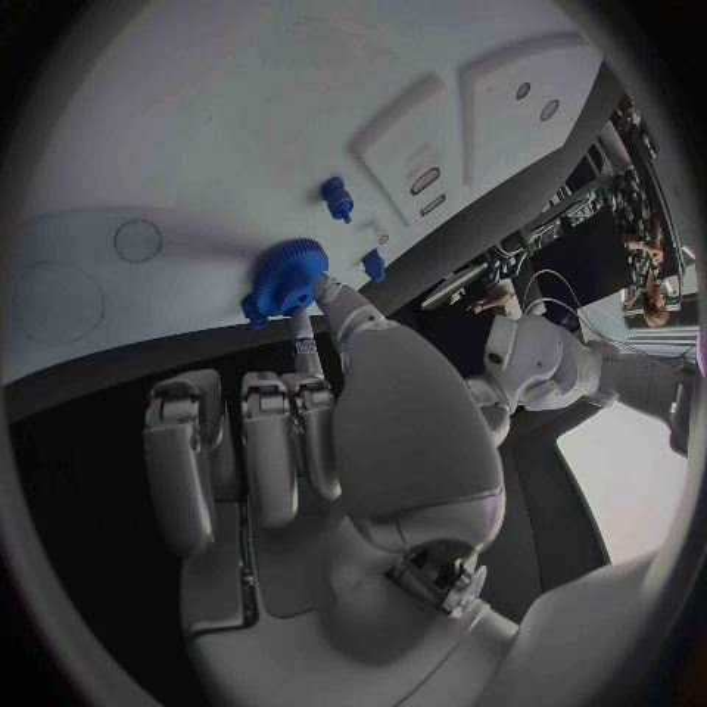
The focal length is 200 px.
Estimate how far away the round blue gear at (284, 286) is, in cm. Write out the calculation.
Real span: about 5.9 cm
Opposite edges: (271, 316), (306, 239)
Span in the image = sqrt((306 - 271)^2 + (316 - 239)^2) = 85 px
Depth = focal length * real span / span in the image = 200 * 5.9 / 85 = 13.9 cm
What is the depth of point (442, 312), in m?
2.48
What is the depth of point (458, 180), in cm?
13.0
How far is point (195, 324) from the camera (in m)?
0.14
